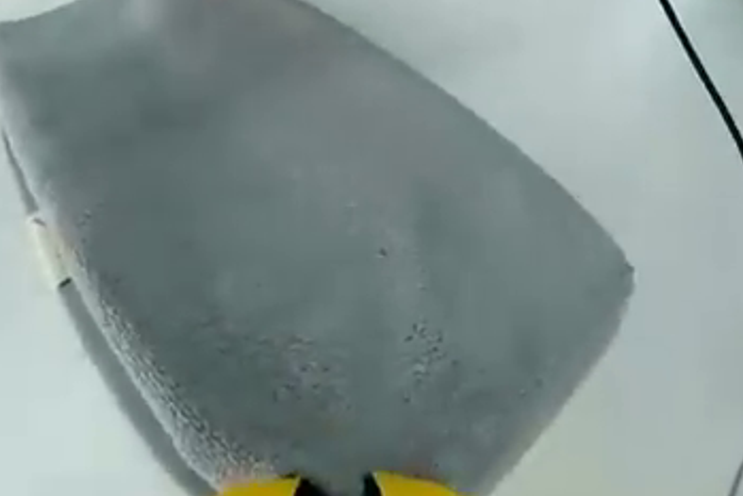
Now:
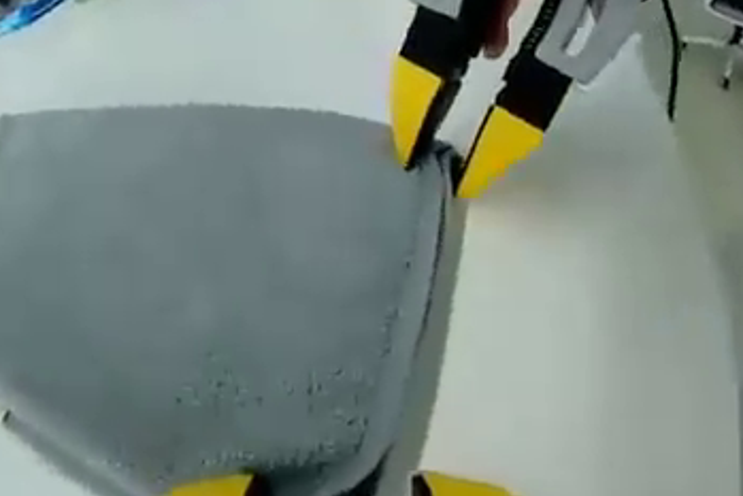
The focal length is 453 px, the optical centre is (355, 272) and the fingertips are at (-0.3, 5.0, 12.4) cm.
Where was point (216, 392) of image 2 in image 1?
[300, 375]
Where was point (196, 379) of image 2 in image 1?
[280, 346]
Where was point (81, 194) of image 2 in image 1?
[252, 87]
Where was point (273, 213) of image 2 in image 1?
[444, 235]
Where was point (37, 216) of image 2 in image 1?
[193, 80]
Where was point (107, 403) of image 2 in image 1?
[184, 330]
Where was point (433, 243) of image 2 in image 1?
[580, 347]
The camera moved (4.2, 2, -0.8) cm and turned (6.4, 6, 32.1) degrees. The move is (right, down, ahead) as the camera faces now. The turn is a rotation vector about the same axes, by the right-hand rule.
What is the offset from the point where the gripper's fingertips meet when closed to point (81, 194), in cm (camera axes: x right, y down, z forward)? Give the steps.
Same point in image 1: (252, 87)
Lens distortion: too large to triangulate
Estimated depth ~ 20.1 cm
Right of the camera ~ -14.2 cm
Down from the camera ~ -4.0 cm
Offset = (right, down, depth) - fingertips = (-14.2, -4.0, 20.1) - (-0.3, 5.0, 12.4) = (-13.9, -9.0, 7.7) cm
Would closing now pinch that exact spot? no
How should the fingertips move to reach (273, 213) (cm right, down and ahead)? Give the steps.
Same point in image 1: (444, 235)
Lens distortion: small
Without the rotation = (444, 235) rotated by (-6.4, -6, -32.1) degrees = (379, 255)
Disparity in x = 379 - 273 = 106 px
Pixels from centre = 379 - 355 = 24 px
Depth = (focal length * move right - pixels from centre * move ahead) / disparity = (453 * 4.2 - 24 * (-0.8)) / 106 = (1902.6 - (-19.2)) / 106 = 1921.8 / 106 = 18.1 cm
Right of the camera = (x - centre x) * depth / focal length = (273 - 355) * 18.1 / 453 = -3.3 cm
Down from the camera = (y - centre y) * depth / focal length = (213 - 272) * 18.1 / 453 = -2.4 cm
Offset = (right, down, depth) - fingertips = (-3.3, -2.4, 18.1) - (-0.3, 5.0, 12.4) = (-3.0, -7.4, 5.7) cm
Would closing now pinch that exact spot? no
